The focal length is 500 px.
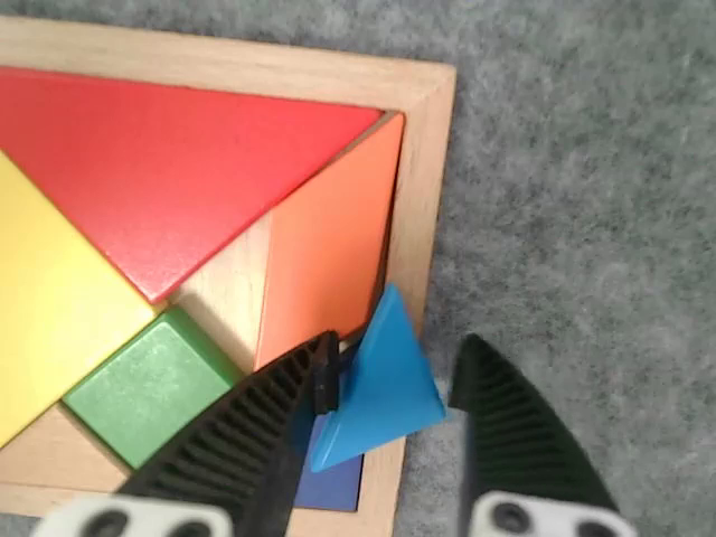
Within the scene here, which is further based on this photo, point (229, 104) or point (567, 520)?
point (229, 104)

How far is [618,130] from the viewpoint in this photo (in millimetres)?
116

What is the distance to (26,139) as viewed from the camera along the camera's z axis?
0.362 feet

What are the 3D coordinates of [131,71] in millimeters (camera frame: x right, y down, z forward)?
(-50, -42, 106)

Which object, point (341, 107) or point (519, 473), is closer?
point (519, 473)

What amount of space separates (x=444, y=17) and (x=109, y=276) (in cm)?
9.6

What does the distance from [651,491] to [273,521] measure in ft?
0.349

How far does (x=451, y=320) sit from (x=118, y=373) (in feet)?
0.269

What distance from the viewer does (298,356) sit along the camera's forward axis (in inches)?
4.41

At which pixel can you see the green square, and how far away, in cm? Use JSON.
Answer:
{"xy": [151, 396], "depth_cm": 12.3}

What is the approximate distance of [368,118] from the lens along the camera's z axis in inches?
4.23

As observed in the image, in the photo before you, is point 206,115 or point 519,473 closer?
point 519,473

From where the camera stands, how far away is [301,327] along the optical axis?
4.70 inches

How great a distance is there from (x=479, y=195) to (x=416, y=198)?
0.057ft

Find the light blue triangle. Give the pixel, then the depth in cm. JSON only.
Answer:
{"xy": [386, 382], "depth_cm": 11.1}

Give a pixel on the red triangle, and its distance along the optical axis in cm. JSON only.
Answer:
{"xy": [191, 168], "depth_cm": 11.1}

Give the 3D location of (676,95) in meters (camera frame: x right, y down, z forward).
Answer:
(0.069, -0.039, 0.114)

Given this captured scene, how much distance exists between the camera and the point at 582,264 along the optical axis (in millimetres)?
123

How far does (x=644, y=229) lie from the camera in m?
0.121

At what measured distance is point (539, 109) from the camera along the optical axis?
115 mm
